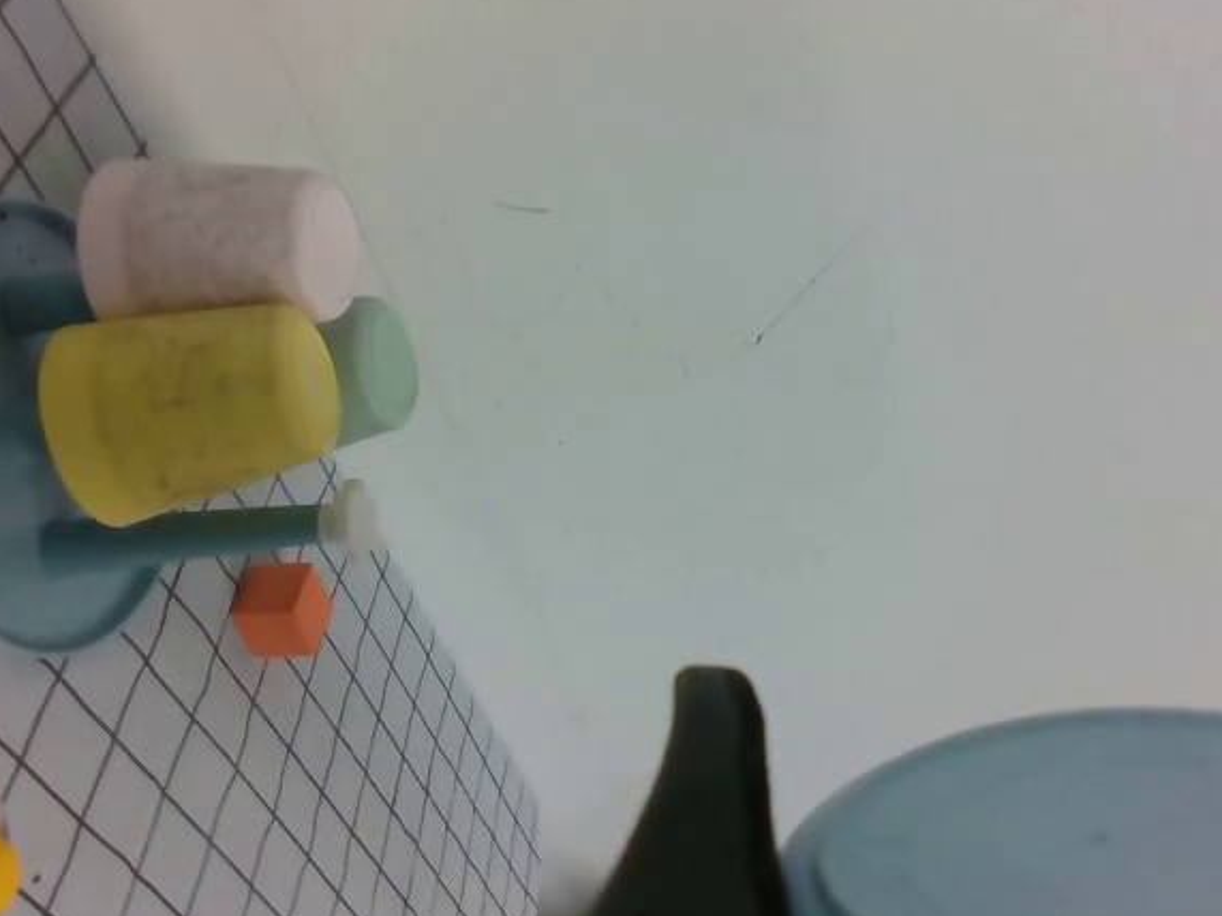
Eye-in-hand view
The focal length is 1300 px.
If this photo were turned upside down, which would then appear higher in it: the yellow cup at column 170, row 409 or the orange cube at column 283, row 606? the orange cube
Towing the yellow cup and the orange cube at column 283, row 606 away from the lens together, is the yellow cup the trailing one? yes
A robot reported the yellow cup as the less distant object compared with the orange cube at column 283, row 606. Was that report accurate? yes
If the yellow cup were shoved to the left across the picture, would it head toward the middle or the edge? the edge
